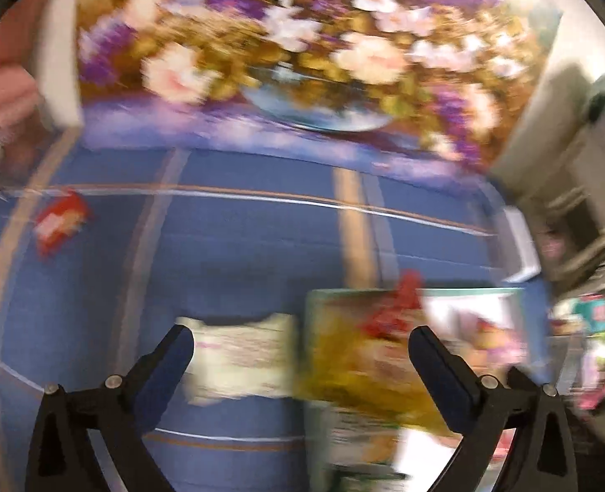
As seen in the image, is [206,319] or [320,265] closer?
[206,319]

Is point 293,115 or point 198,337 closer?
point 198,337

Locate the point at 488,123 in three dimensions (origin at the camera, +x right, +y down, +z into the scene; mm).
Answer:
(252, -169, 248)

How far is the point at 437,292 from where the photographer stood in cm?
22.5

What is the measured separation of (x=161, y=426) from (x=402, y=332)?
20.1 centimetres

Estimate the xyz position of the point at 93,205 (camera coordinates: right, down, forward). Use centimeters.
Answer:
(-23.5, -4.8, 21.3)

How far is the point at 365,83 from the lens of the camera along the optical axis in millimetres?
229

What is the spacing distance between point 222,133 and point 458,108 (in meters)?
0.291

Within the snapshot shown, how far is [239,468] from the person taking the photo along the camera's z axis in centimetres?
13.5

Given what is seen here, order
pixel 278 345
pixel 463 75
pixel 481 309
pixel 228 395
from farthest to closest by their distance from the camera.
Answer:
pixel 481 309 > pixel 463 75 > pixel 278 345 > pixel 228 395

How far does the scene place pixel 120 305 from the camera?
176 mm

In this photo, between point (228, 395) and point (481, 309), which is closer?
point (228, 395)

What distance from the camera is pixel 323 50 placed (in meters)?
0.201

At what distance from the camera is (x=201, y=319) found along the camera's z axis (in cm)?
19.0

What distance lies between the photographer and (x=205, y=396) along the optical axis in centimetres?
15.5

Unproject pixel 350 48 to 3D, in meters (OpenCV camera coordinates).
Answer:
(0.049, -0.200, 0.198)

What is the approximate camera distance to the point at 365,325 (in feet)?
0.557

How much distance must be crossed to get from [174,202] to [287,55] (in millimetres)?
190

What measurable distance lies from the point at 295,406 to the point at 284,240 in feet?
0.492

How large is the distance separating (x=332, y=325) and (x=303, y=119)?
0.218 meters

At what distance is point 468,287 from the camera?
10.63 inches

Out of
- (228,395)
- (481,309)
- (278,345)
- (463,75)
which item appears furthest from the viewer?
(481,309)

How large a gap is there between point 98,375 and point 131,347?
0.045 metres
